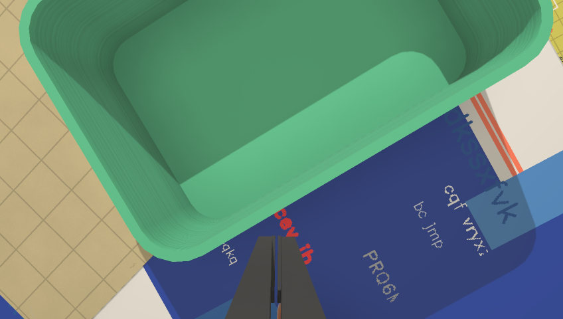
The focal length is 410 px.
Can you see whether the spot at pixel (506, 24) or the bin at (257, 95) is farther from the camera? Answer: bin at (257, 95)
What distance separates the spot at pixel (242, 164) from the camera (millimetres)? Just the number. Answer: 258
What's the camera depth reading for the spot at pixel (528, 72) (millimetres)? Just the number. Answer: 249
Check whether the distance from the camera to the spot at pixel (209, 258) is below 600 millimetres. (Y/N) Answer: Y
In the actual world, the bin at (257, 95) is how far from the spot at pixel (528, 72) (millimetres)? Just the number. Answer: 166
Can you tell how far the spot at pixel (312, 52) is from the camera (millimetres)? Just the number. Answer: 253
